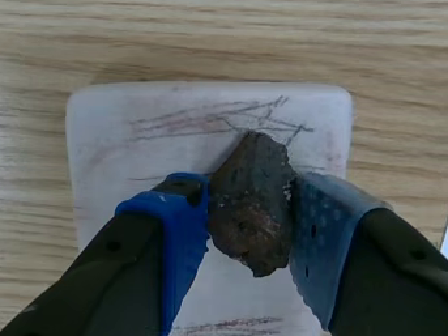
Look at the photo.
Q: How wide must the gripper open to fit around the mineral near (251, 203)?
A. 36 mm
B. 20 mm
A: B
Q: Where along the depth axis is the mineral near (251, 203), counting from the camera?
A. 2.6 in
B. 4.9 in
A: B
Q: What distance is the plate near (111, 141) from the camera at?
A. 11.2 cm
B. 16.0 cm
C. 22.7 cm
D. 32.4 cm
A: A
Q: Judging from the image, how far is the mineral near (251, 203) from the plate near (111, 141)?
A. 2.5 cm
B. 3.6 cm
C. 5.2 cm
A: B
